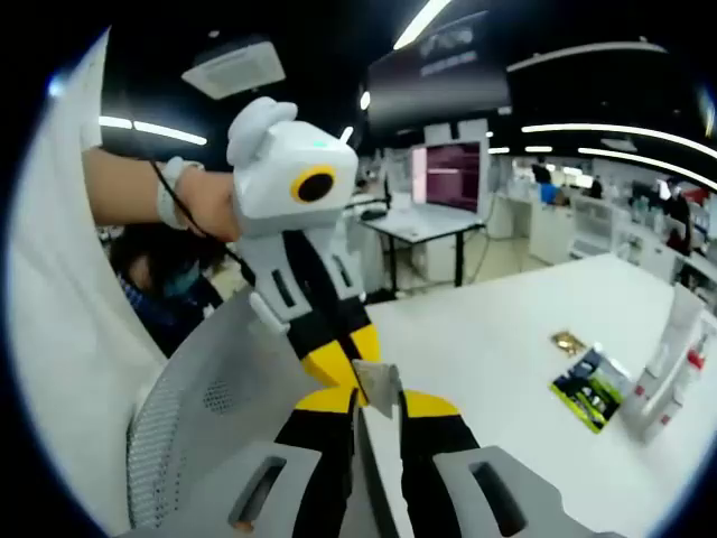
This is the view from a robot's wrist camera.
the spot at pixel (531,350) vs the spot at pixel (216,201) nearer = spot at pixel (216,201)
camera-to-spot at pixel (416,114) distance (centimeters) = 60
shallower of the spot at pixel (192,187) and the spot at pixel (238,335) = spot at pixel (192,187)
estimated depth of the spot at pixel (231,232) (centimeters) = 15
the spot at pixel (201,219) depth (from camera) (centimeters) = 15
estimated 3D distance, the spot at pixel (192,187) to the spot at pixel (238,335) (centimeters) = 14
